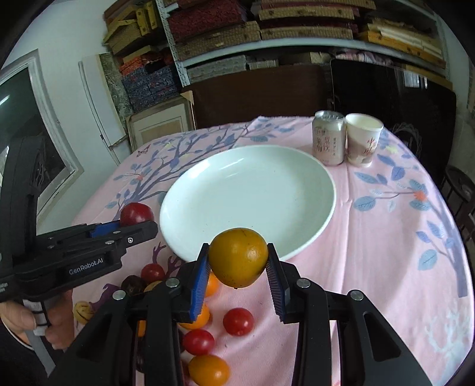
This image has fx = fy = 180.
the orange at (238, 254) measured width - 1.4 inches.
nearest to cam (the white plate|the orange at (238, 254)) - The orange.
